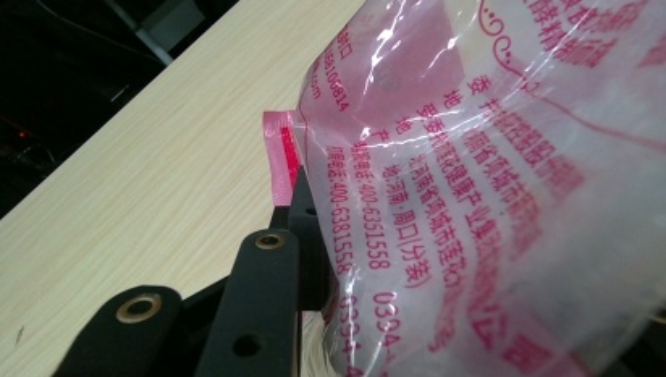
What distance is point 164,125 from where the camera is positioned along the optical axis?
1.238 ft

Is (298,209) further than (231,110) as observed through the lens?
No

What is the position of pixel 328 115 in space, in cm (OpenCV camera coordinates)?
(-0.1, -2.2, 10.5)

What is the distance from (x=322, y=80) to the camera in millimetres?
106

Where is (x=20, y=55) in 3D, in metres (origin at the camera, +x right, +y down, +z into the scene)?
(-1.075, -0.456, 1.212)

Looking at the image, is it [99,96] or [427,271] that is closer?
[427,271]

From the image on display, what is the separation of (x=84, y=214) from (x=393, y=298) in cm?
38.6

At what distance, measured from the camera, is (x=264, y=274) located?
0.064m

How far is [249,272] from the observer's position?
0.211 feet

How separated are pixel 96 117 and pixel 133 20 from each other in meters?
0.431

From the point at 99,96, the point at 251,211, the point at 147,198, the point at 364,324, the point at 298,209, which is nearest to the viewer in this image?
the point at 364,324

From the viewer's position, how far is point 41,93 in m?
1.388

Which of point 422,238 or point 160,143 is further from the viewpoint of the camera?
point 160,143

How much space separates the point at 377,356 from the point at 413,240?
26mm

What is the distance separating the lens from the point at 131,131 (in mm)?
404

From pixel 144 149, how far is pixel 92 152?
10.5 centimetres

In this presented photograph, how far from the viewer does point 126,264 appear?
283 mm

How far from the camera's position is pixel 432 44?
0.096m

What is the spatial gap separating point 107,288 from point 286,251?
27.6 centimetres

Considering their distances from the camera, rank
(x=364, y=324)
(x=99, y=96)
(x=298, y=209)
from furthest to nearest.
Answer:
(x=99, y=96), (x=298, y=209), (x=364, y=324)

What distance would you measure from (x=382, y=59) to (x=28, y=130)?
2030mm

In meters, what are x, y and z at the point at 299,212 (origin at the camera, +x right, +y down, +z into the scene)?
(-0.008, 0.006, 0.088)

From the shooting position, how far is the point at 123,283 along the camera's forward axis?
273 millimetres
